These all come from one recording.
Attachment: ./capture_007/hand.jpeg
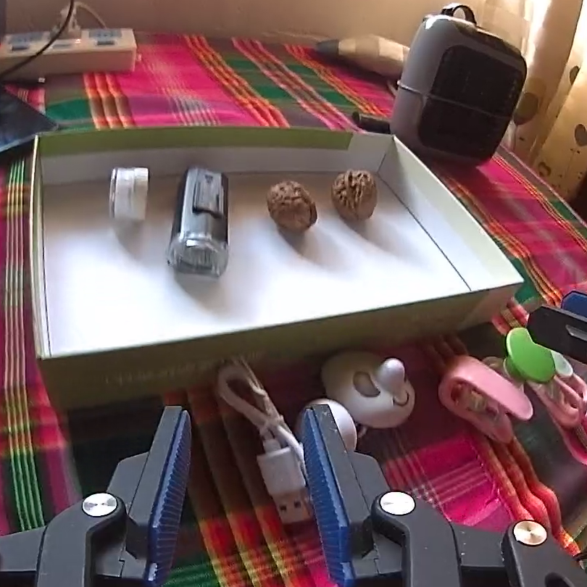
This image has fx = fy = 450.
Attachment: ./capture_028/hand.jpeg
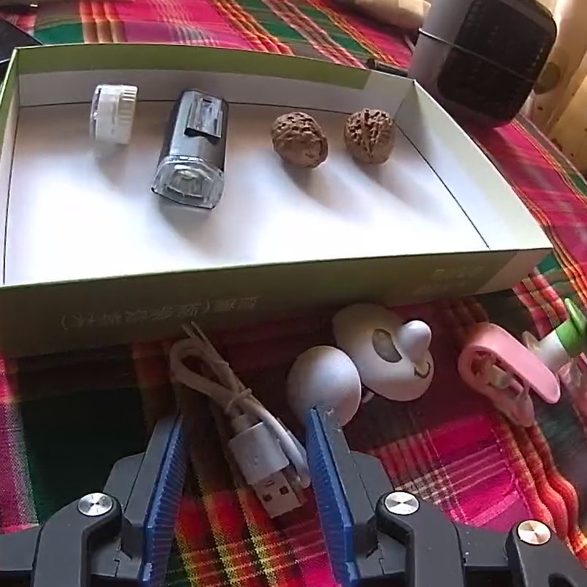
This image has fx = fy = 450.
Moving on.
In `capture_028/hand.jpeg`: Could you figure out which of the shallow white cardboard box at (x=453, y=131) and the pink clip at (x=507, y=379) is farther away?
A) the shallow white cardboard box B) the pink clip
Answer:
A
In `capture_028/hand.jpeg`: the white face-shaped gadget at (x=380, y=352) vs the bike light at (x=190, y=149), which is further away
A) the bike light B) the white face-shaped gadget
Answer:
A
